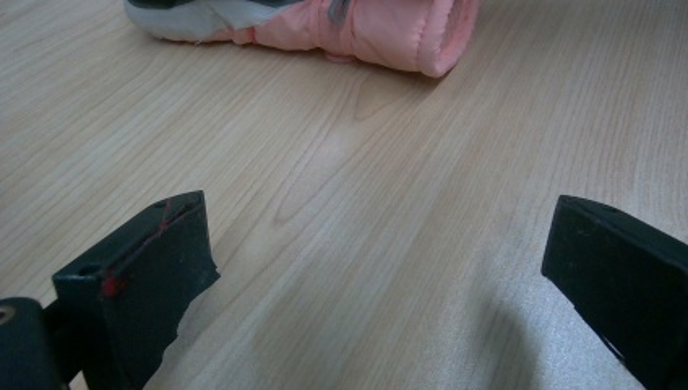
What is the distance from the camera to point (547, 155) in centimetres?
13.8

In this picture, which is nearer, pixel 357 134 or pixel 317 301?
pixel 317 301

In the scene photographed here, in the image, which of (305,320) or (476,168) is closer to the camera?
(305,320)

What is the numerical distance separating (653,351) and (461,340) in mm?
47

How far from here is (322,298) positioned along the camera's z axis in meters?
0.11

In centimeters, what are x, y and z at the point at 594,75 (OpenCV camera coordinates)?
(11.5, -5.5, 16.0)

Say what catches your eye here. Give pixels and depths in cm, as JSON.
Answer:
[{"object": "glove", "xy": [390, 31], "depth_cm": 15.0}]

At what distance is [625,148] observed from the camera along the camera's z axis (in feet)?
0.45

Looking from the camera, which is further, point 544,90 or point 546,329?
point 544,90

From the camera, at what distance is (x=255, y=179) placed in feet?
0.47

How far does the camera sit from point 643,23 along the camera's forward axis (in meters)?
0.18

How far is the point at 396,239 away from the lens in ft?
0.41

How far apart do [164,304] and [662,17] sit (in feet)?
0.83

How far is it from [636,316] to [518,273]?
0.05 m

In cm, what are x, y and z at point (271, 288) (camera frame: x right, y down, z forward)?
(-2.4, 3.1, 11.8)

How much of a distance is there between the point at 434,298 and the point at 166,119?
147 mm

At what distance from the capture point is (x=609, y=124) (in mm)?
144

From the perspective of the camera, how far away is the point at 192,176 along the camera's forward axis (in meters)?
0.15
